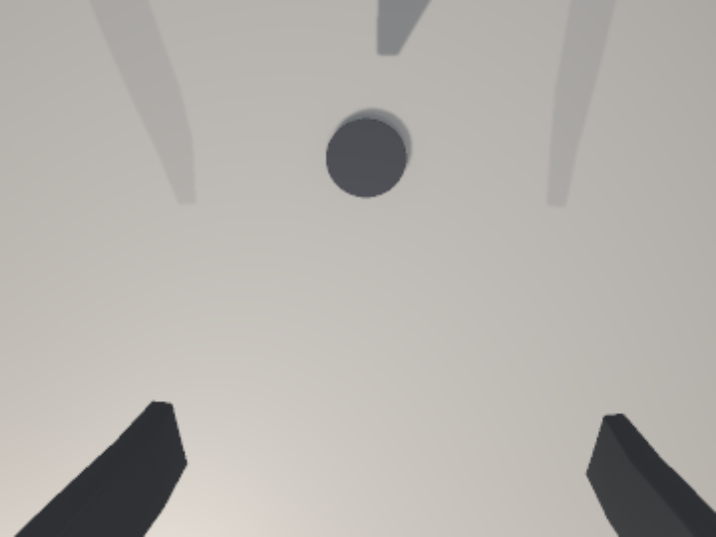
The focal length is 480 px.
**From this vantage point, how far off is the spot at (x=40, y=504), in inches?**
8.2 in.

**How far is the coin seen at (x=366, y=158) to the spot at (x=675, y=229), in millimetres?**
110 mm.

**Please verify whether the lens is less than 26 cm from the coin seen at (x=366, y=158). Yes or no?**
Yes.

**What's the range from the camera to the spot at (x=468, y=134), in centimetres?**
13.9 cm.

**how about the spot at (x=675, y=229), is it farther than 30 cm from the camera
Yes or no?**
No.

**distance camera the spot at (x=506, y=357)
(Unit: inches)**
6.4 in.

